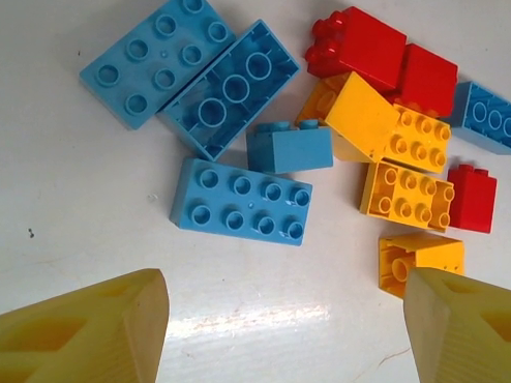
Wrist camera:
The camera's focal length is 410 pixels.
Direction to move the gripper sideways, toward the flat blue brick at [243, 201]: left.
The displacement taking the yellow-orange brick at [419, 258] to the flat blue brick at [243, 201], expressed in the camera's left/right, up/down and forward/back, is 0.09 metres to the left, 0.04 metres up and 0.03 metres back.
